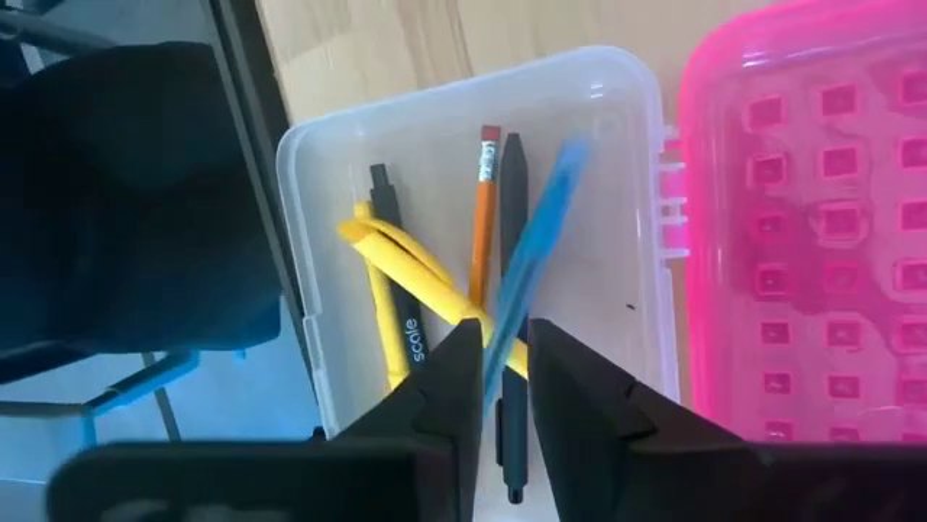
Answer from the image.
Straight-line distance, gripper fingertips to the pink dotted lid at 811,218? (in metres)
Approximately 0.100 m.
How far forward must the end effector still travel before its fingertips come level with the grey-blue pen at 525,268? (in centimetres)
Around 5.1 cm forward.
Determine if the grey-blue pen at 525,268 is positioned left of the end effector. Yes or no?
no
